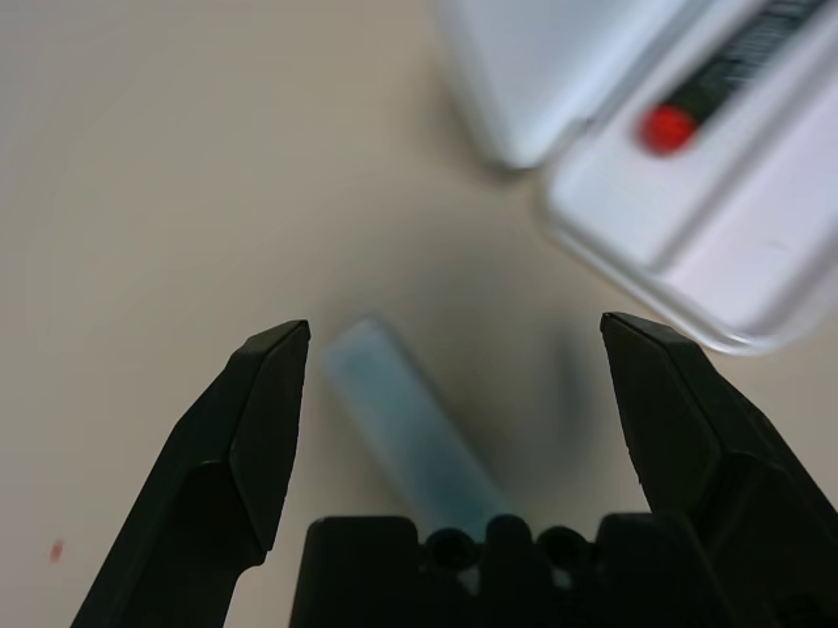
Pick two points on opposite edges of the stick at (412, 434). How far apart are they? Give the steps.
Real size ~ 2.8 cm
Endpoints: (377, 458), (446, 413)
Apparent size = sqrt((446 - 377)**2 + (458 - 413)**2) = 82 px
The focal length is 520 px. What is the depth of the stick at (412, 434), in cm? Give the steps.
Distance from the camera = focal length * real size / apparent size = 520 * 2.8 / 82 = 17.8 cm
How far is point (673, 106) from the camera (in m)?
0.162
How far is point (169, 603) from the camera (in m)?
0.069
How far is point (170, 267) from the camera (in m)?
0.202
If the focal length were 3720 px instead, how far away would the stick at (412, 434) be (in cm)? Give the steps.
Distance from the camera = focal length * real size / apparent size = 3720 * 2.8 / 82 = 127.0 cm
